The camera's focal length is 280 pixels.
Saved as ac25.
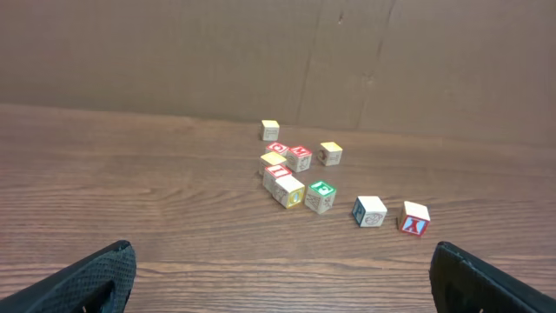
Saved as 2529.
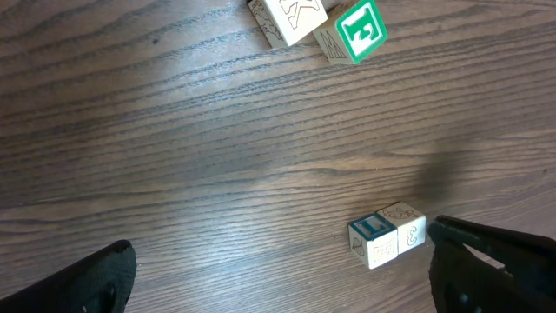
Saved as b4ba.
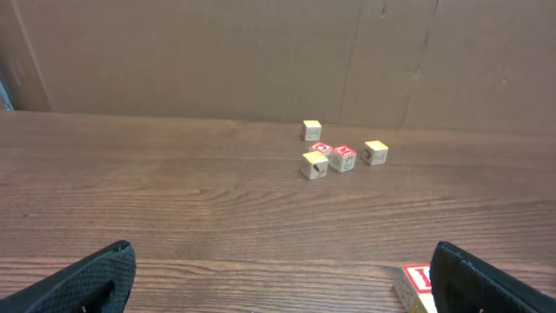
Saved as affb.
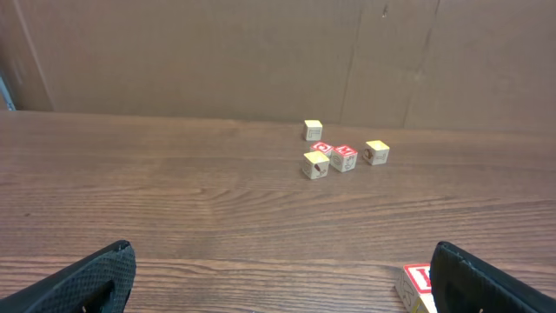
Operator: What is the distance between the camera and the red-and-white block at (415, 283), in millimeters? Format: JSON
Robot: {"estimate_mm": 250}
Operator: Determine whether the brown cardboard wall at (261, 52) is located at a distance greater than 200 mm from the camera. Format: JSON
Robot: {"estimate": true}
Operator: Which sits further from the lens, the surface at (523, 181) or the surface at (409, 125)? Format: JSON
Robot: {"estimate": "surface at (409, 125)"}
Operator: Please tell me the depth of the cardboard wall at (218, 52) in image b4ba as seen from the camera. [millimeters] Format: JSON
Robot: {"estimate_mm": 559}
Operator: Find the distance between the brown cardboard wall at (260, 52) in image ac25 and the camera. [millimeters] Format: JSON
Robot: {"estimate_mm": 559}
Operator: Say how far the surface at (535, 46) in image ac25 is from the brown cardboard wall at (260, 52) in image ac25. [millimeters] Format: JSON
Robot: {"estimate_mm": 613}
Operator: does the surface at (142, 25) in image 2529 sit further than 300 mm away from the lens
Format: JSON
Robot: {"estimate": false}
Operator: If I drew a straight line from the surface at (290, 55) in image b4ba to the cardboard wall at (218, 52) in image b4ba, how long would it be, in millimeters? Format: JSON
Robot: {"estimate_mm": 143}
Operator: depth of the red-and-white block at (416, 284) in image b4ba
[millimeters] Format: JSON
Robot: {"estimate_mm": 249}
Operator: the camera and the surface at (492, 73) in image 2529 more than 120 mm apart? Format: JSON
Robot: {"estimate": true}
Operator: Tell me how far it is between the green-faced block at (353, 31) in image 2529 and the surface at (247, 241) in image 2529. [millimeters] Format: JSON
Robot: {"estimate_mm": 166}
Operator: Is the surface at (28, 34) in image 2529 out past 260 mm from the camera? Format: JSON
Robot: {"estimate": false}
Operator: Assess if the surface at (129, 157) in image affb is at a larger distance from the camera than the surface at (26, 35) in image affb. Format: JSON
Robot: {"estimate": false}
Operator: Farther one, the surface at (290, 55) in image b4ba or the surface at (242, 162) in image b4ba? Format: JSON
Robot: {"estimate": "surface at (290, 55) in image b4ba"}
